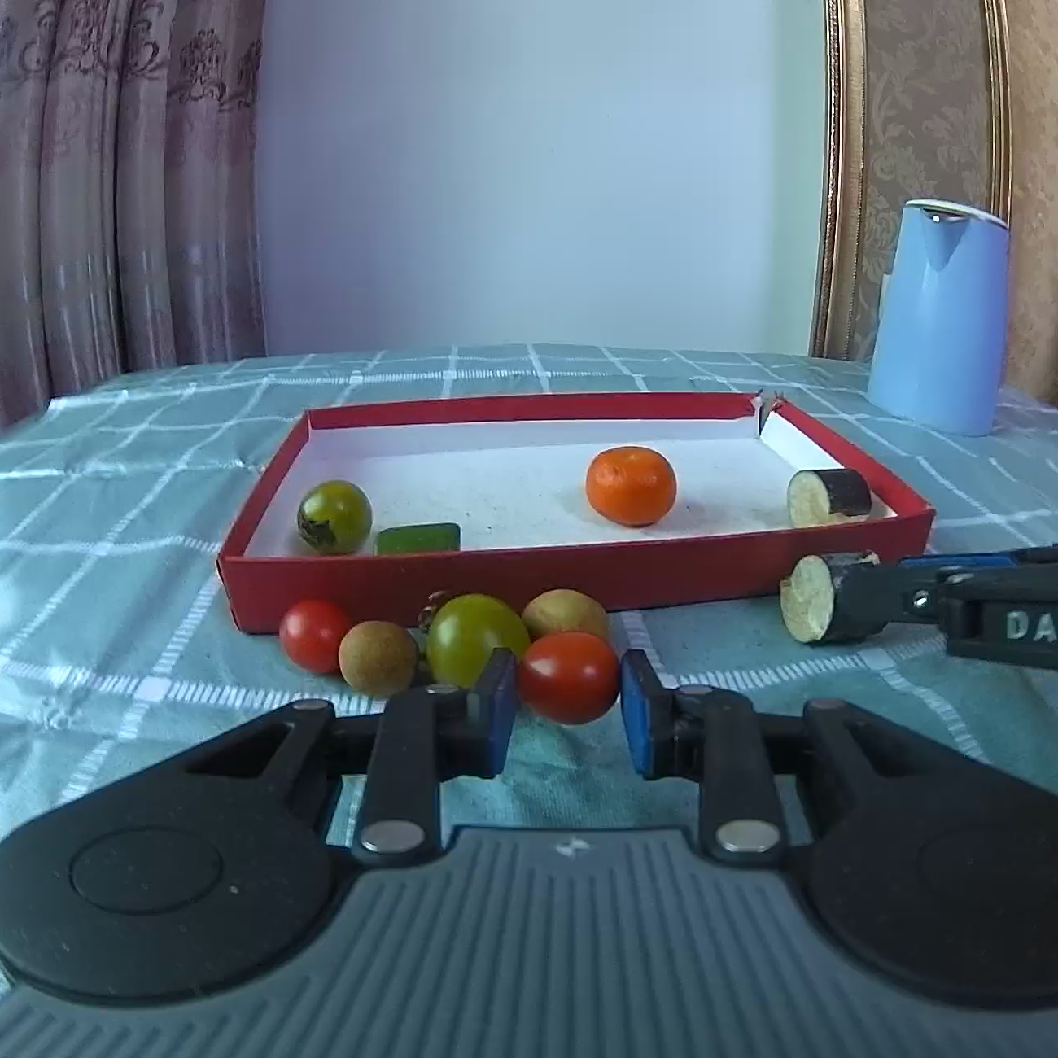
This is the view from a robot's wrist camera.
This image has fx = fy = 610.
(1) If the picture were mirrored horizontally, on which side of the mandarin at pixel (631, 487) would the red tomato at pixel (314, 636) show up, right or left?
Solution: Right
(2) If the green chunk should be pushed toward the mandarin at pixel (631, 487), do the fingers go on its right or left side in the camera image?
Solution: Left
